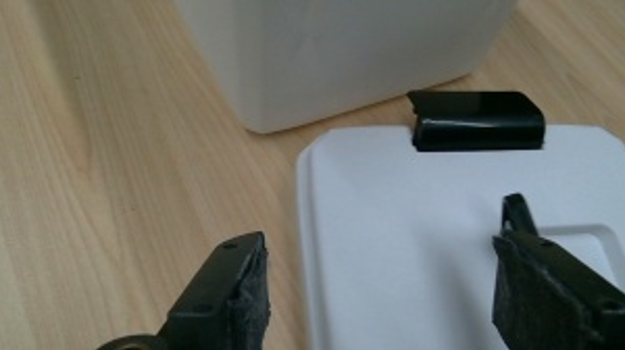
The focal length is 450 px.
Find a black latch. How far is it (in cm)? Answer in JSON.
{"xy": [473, 119], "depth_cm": 21.5}
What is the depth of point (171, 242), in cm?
20.2
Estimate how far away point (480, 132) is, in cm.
21.7
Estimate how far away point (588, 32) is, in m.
0.329
